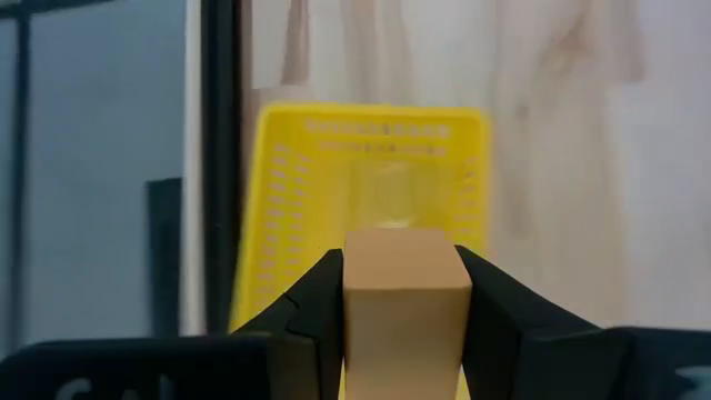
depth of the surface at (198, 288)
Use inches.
9.1 in
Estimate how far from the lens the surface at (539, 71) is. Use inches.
8.1 in
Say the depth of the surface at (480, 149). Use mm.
161 mm
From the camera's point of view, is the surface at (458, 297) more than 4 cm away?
yes
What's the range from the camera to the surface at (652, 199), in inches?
7.4 in
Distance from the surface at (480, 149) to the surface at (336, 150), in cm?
8.2 cm
